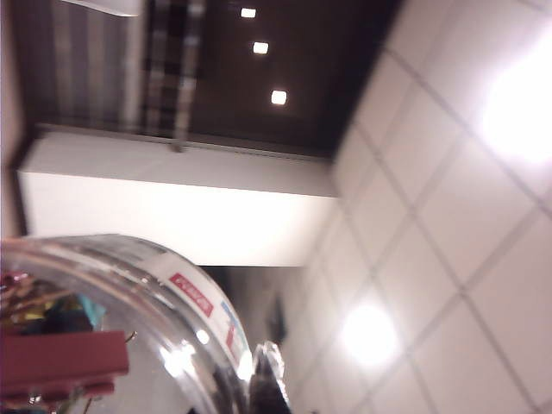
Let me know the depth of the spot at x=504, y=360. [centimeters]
Estimated at 173.9 cm.
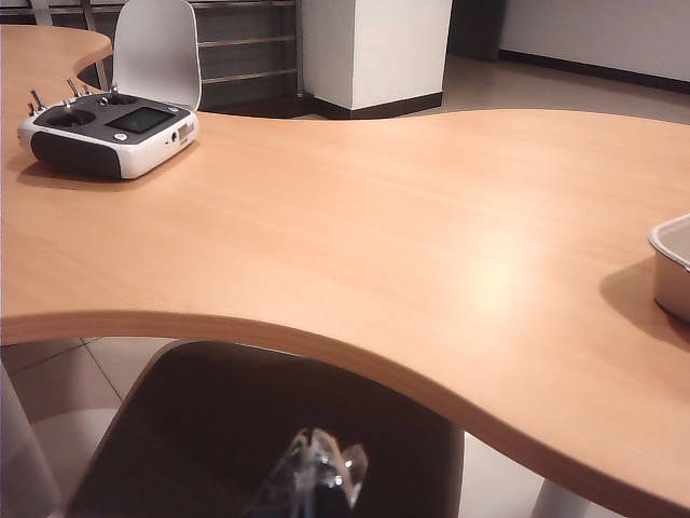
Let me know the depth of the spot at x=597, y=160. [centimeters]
Estimated at 65.5 cm.
